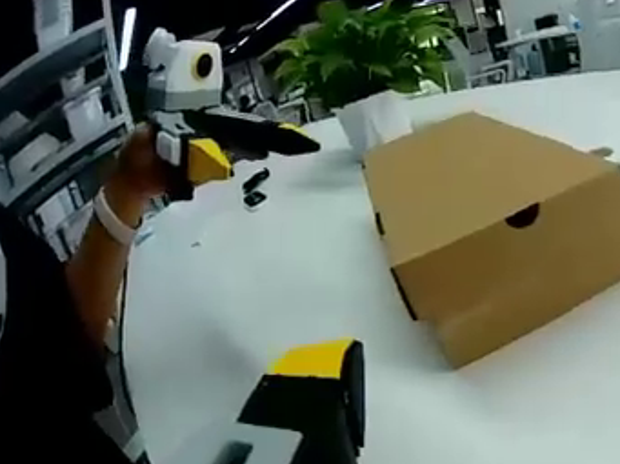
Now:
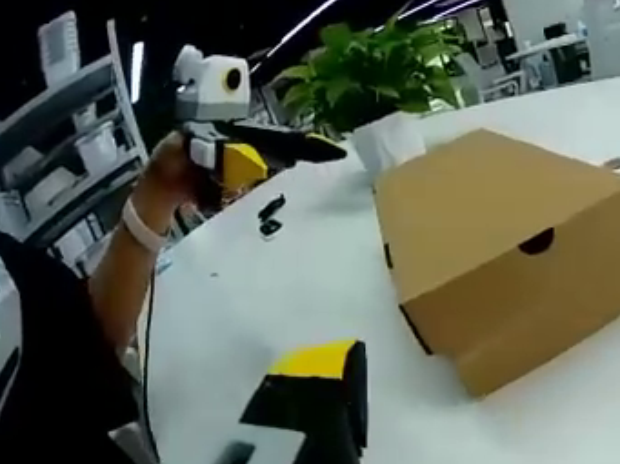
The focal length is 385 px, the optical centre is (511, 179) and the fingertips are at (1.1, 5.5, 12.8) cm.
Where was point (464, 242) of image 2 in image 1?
[453, 214]
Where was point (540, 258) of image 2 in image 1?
[526, 232]
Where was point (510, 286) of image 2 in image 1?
[495, 257]
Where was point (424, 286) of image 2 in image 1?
[414, 252]
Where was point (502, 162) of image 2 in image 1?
[490, 144]
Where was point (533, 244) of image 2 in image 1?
[519, 218]
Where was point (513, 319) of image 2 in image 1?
[497, 289]
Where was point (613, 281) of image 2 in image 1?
[594, 259]
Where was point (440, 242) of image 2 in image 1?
[431, 212]
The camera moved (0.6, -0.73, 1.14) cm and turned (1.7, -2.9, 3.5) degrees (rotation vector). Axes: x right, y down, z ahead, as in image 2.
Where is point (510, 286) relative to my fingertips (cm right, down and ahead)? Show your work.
Match in image 1: (495, 257)
Lens distortion: too large to triangulate
Depth ≈ 20.6 cm
Right of the camera ≈ -0.1 cm
Down from the camera ≈ 5.9 cm
Offset = (right, down, depth) - fingertips = (-0.1, 5.9, 20.6) - (1.1, 5.5, 12.8) = (-1.2, 0.4, 7.8) cm
Would closing now pinch that exact spot? no
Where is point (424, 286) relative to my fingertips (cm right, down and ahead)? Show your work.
Match in image 1: (414, 252)
Lens distortion: too large to triangulate
Depth ≈ 19.2 cm
Right of the camera ≈ -4.5 cm
Down from the camera ≈ 5.6 cm
Offset = (right, down, depth) - fingertips = (-4.5, 5.6, 19.2) - (1.1, 5.5, 12.8) = (-5.6, 0.1, 6.4) cm
Would closing now pinch that exact spot? no
